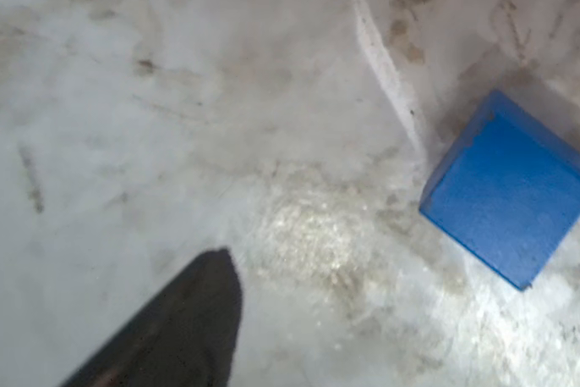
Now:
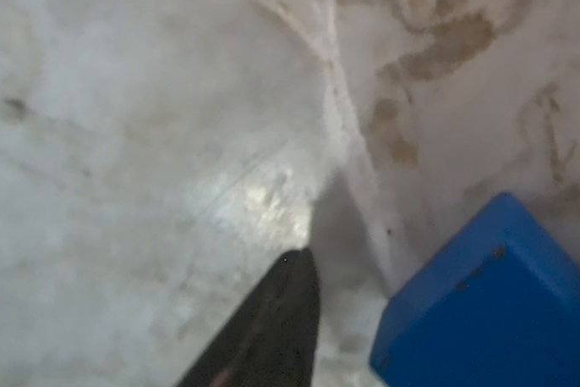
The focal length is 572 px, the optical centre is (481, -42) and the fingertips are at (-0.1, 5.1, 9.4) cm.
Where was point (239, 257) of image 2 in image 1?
[311, 147]
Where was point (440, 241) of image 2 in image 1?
[446, 113]
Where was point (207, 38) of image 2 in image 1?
out of view
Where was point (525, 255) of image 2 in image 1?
[507, 113]
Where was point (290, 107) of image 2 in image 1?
[334, 35]
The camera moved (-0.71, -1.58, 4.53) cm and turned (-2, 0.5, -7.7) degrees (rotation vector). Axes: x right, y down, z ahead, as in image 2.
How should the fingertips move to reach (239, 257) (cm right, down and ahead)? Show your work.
Match in image 1: (311, 147)
Lens distortion: small
Corrected for the turn = (311, 147) rotated by (2, -0.5, 7.7) degrees = (285, 101)
Disparity in y = 101 - 257 = -156 px
Pixels from centre = 101 - (-42) = 143 px
Depth = (focal length * move down - pixels from centre * move ahead) / disparity = (572 * (-1.58) - 143 * 4.53) / (-156) = (-903.76 - 647.79) / (-156) = -1551.55 / (-156) = 9.9 cm
Right of the camera ≈ -4.2 cm
Down from the camera ≈ 4.8 cm
From the fingertips = (right, down, depth) - fingertips = (-4.2, 4.8, 9.9) - (-0.1, 5.1, 9.4) = (-4.1, -0.3, 0.5) cm
Between the fingers? maybe
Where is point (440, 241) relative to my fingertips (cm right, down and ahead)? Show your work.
Match in image 1: (446, 113)
Lens distortion: small
Corrected for the turn = (446, 113) rotated by (2, -0.5, 7.7) degrees = (422, 86)
Disparity in y = 86 - 241 = -155 px
Pixels from centre = 86 - (-42) = 128 px
Depth = (focal length * move down - pixels from centre * move ahead) / disparity = (572 * (-1.58) - 128 * 4.53) / (-155) = (-903.76 - 579.84) / (-155) = -1483.6 / (-155) = 9.6 cm
Right of the camera ≈ -0.7 cm
Down from the camera ≈ 4.4 cm
From the fingertips = (right, down, depth) - fingertips = (-0.7, 4.4, 9.6) - (-0.1, 5.1, 9.4) = (-0.6, -0.7, 0.2) cm
Between the fingers? yes
